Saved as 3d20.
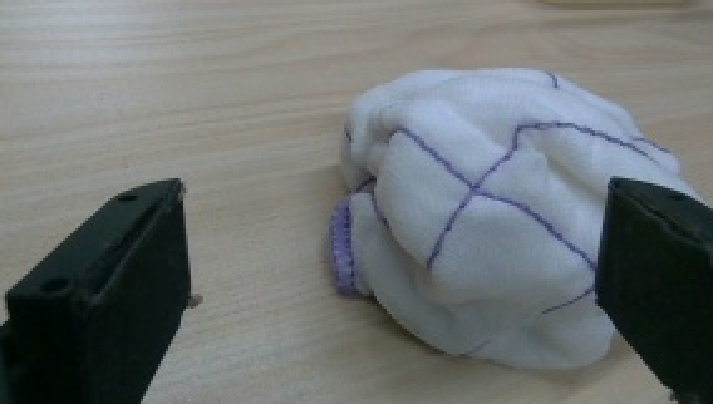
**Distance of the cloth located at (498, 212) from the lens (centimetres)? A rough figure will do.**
The cloth located at (498, 212) sits 13 cm from the camera.

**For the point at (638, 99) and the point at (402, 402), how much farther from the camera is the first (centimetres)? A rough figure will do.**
The point at (638, 99) sits deeper in the scene than the point at (402, 402), by 12 cm.

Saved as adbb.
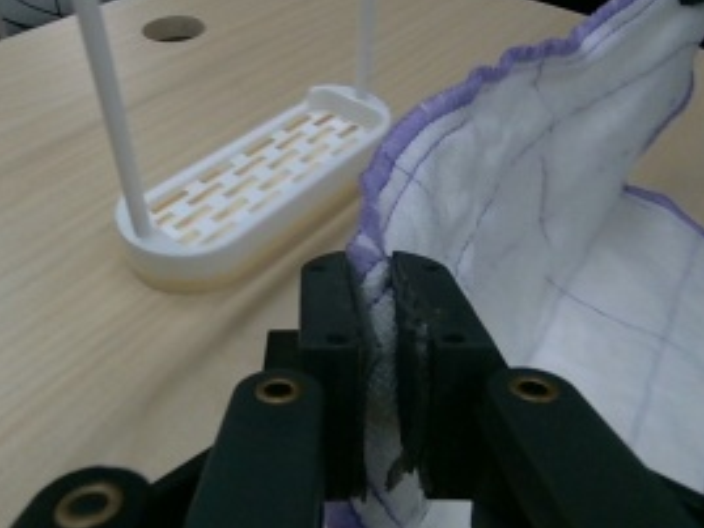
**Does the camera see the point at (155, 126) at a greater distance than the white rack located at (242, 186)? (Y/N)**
Y

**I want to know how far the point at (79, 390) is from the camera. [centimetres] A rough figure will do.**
The camera sees the point at (79, 390) at a depth of 21 cm.

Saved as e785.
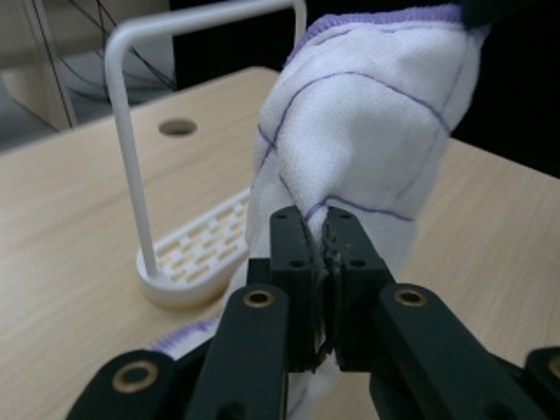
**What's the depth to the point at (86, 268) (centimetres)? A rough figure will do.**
From where the picture was taken, the point at (86, 268) is about 30 cm away.

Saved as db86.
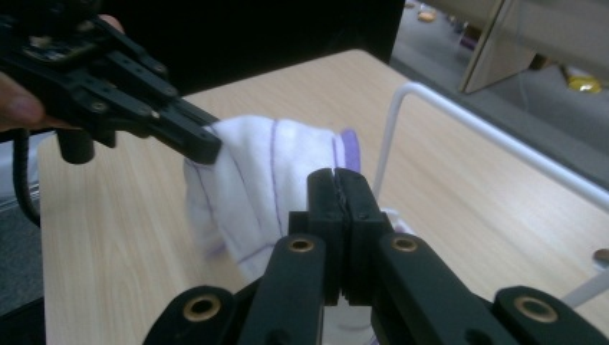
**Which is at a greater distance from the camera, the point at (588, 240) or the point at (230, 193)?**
Out of the point at (588, 240) and the point at (230, 193), the one further from the camera is the point at (588, 240).

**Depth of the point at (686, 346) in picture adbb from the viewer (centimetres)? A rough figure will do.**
The point at (686, 346) in picture adbb sits 24 cm from the camera.

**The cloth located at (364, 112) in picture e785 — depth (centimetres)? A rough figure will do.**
The distance from the camera to the cloth located at (364, 112) in picture e785 is 13 cm.

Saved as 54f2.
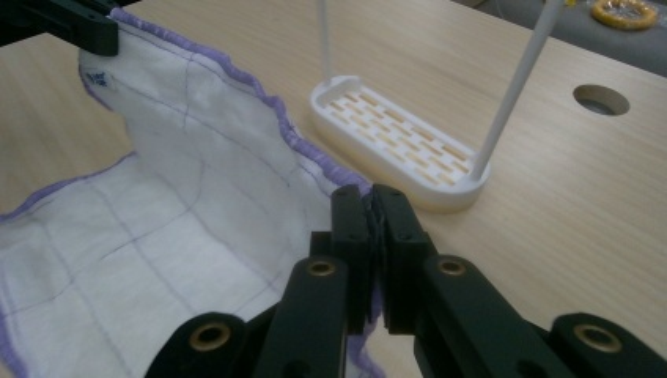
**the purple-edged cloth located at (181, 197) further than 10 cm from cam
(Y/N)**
Y

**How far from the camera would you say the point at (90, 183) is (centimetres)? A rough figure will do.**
In this image, the depth of the point at (90, 183) is roughly 28 cm.

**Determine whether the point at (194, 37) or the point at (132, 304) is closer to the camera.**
The nearer to the camera, of the point at (194, 37) and the point at (132, 304), is the point at (132, 304).

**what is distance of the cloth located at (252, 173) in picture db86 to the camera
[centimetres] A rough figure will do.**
From where the picture was taken, the cloth located at (252, 173) in picture db86 is about 19 cm away.

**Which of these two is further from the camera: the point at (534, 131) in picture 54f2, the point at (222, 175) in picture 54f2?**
Measured from the camera, the farther of the point at (534, 131) in picture 54f2 and the point at (222, 175) in picture 54f2 is the point at (534, 131) in picture 54f2.

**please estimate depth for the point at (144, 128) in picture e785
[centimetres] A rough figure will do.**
The point at (144, 128) in picture e785 is at a depth of 48 cm.

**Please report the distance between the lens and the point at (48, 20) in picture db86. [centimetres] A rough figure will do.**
Measured from the camera, the point at (48, 20) in picture db86 is 17 cm away.

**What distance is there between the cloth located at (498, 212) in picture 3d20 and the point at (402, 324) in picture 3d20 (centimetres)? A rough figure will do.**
The Euclidean distance from the cloth located at (498, 212) in picture 3d20 to the point at (402, 324) in picture 3d20 measures 4 cm.

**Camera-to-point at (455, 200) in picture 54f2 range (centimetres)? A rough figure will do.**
Looking through the camera, the point at (455, 200) in picture 54f2 is about 24 cm away.

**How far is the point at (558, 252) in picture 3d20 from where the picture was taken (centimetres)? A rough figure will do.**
The range from the camera to the point at (558, 252) in picture 3d20 is 14 cm.

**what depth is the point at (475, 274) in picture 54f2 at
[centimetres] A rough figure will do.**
The scene depth at the point at (475, 274) in picture 54f2 is 7 cm.

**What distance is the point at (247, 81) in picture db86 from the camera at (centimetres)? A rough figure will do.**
The point at (247, 81) in picture db86 has a depth from the camera of 57 cm.

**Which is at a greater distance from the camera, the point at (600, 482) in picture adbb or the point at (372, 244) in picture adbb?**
Of the point at (600, 482) in picture adbb and the point at (372, 244) in picture adbb, the one sitting further away is the point at (372, 244) in picture adbb.

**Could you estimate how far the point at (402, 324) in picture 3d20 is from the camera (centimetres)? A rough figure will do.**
Relative to the camera, the point at (402, 324) in picture 3d20 sits at a depth of 15 cm.

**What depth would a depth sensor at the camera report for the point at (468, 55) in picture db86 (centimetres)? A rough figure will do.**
The distance from the camera to the point at (468, 55) in picture db86 is 201 cm.

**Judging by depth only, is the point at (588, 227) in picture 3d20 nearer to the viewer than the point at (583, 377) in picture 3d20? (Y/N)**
Y

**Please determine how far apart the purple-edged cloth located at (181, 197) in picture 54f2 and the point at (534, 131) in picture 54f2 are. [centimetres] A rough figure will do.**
The 3D distance between the purple-edged cloth located at (181, 197) in picture 54f2 and the point at (534, 131) in picture 54f2 comes to 31 cm.

